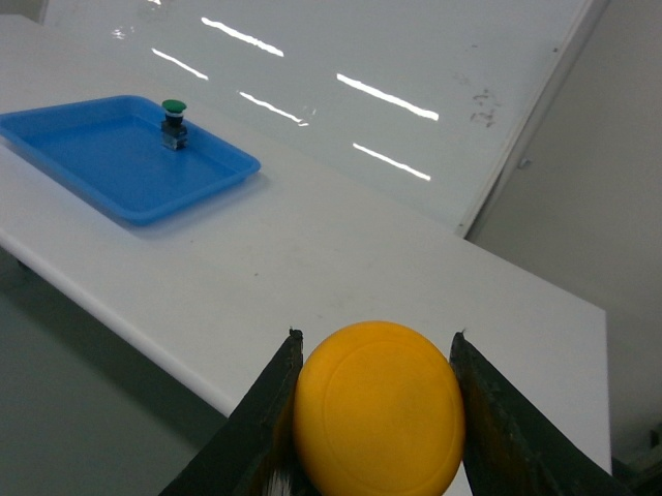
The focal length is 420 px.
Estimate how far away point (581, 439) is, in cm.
46.9
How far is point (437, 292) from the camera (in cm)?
60.2
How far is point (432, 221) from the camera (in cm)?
74.9
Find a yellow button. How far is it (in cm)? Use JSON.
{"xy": [380, 412], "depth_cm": 8.1}
